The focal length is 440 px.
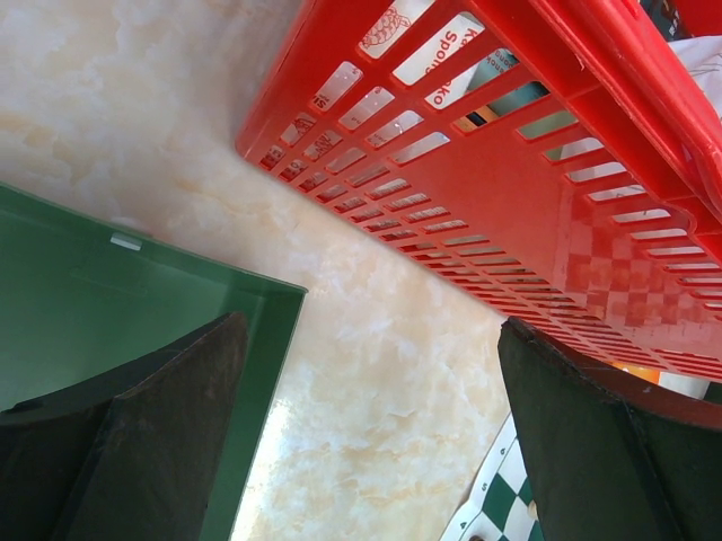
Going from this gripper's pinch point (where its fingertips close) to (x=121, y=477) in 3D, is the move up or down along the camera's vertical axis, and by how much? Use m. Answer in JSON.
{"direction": "down", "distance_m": 0.018}

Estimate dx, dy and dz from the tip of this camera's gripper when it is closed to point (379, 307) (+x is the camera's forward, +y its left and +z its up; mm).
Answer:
(194, -9, -9)

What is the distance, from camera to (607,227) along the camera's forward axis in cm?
19.3

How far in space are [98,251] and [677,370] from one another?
0.428 metres

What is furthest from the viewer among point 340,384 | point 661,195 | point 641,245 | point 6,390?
point 340,384

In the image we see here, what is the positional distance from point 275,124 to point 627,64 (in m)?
0.167

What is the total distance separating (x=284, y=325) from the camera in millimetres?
252

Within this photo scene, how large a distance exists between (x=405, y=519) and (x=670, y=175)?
1.011 ft

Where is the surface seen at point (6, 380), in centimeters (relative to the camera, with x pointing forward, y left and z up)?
(22.1, 18.3, -5.5)

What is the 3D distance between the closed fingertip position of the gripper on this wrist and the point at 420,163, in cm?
9.2

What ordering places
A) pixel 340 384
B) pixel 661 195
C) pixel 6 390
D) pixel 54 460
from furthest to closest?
1. pixel 340 384
2. pixel 6 390
3. pixel 661 195
4. pixel 54 460

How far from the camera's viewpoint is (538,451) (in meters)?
0.113

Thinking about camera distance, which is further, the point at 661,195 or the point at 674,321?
the point at 674,321

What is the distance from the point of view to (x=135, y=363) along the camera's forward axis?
0.100m

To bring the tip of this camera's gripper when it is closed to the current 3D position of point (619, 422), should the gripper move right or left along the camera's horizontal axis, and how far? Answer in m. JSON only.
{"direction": "right", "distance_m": 0.043}

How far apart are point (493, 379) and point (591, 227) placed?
238 mm

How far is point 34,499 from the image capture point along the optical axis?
0.201 ft

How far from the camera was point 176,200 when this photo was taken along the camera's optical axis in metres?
0.272

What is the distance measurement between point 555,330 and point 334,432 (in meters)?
0.210

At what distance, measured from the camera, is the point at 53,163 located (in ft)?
0.788

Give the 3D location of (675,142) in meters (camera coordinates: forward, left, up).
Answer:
(0.121, -0.086, 0.036)

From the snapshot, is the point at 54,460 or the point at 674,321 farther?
the point at 674,321

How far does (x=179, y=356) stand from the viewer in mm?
104

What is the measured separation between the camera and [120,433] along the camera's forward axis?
0.077 meters

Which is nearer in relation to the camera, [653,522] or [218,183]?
[653,522]

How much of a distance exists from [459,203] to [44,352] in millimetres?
232

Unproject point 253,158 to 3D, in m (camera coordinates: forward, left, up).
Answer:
(0.281, 0.072, 0.072)
